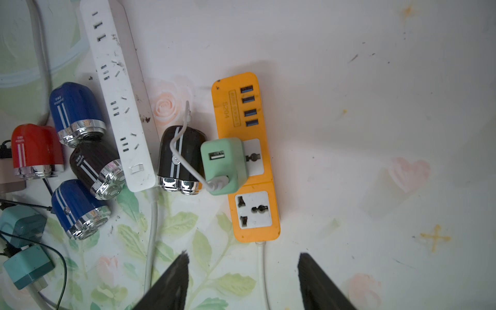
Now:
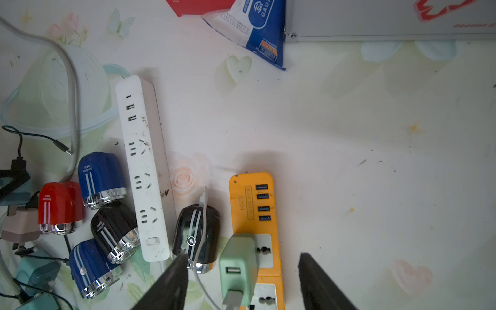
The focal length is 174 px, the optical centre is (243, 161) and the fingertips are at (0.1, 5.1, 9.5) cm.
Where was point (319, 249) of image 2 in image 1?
[312, 159]
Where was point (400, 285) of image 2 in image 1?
[397, 183]
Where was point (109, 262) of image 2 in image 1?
[94, 200]
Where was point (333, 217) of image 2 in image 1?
[324, 123]
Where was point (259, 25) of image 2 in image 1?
out of view
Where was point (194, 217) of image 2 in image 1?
[177, 134]
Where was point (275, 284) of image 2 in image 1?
[267, 191]
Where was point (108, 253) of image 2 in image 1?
[91, 187]
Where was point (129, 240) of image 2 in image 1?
[111, 170]
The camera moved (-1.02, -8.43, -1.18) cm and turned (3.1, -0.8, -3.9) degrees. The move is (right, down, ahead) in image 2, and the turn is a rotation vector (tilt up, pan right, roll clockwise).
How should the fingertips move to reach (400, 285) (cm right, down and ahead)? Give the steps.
Same point in image 1: (397, 183)
Lens distortion: small, but non-square pixels can throw off triangulation
Estimated depth ≈ 19.1 cm
Right of the camera ≈ 17.3 cm
Down from the camera ≈ 12.7 cm
Offset = (right, down, depth) - fingertips = (17.3, 12.7, 19.1) - (0.1, 5.1, 9.5) = (17.2, 7.6, 9.6) cm
Between the fingers? no
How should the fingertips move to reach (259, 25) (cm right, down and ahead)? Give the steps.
Same point in image 1: out of view, so can't triangulate
Estimated depth ≈ 18.7 cm
Right of the camera ≈ 1.8 cm
Down from the camera ≈ -13.7 cm
Offset = (right, down, depth) - fingertips = (1.8, -13.7, 18.7) - (0.1, 5.1, 9.5) = (1.7, -18.8, 9.2) cm
Between the fingers? no
